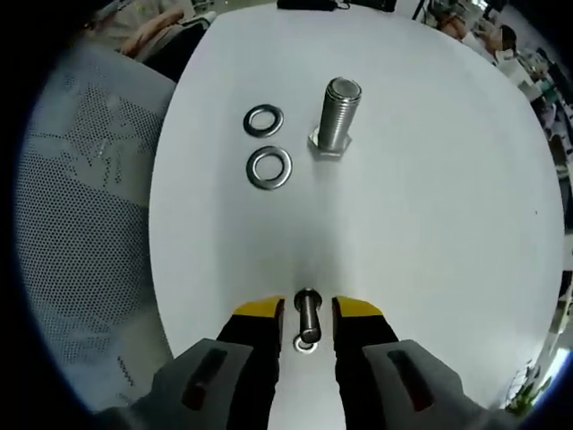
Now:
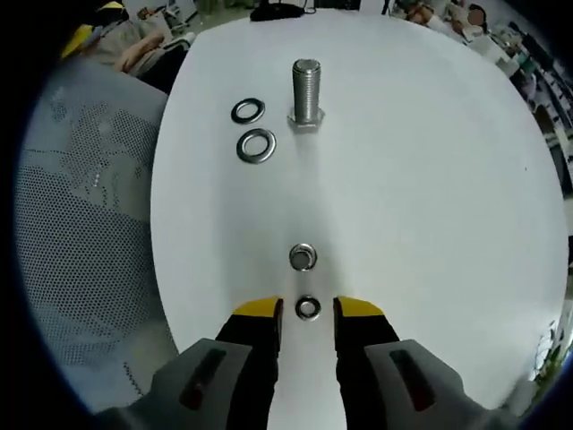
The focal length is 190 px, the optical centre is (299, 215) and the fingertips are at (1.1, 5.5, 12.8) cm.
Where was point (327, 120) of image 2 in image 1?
[352, 145]
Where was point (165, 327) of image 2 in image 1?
[157, 321]
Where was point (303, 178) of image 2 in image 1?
[319, 206]
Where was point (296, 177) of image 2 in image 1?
[312, 204]
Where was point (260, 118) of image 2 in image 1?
[277, 133]
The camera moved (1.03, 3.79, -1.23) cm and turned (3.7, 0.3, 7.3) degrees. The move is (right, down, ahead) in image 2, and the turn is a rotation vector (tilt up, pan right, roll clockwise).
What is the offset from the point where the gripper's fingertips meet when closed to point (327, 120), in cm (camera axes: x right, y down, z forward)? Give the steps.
In image 1: (352, 145)
Lens distortion: too large to triangulate
Depth by eye ~ 16.7 cm
Right of the camera ~ 2.7 cm
Down from the camera ~ -9.3 cm
Offset = (right, down, depth) - fingertips = (2.7, -9.3, 16.7) - (1.1, 5.5, 12.8) = (1.6, -14.8, 3.9) cm
Would the fingertips close on that exact spot? no
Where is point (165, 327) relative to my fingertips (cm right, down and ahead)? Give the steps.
In image 1: (157, 321)
Lens distortion: too large to triangulate
Depth by eye ~ 14.6 cm
Right of the camera ~ -15.2 cm
Down from the camera ~ 12.6 cm
Offset = (right, down, depth) - fingertips = (-15.2, 12.6, 14.6) - (1.1, 5.5, 12.8) = (-16.3, 7.1, 1.8) cm
Would the fingertips close on that exact spot? no
